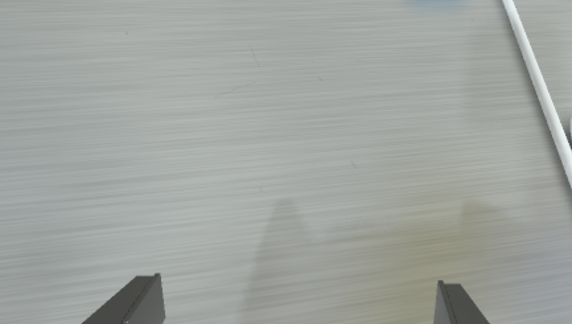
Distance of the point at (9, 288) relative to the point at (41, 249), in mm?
16 mm
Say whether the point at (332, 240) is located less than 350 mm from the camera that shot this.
Yes
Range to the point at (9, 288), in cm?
17 cm
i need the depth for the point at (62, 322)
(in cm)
17 cm
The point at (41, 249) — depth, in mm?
182 mm
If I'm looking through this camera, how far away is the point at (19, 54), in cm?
25 cm
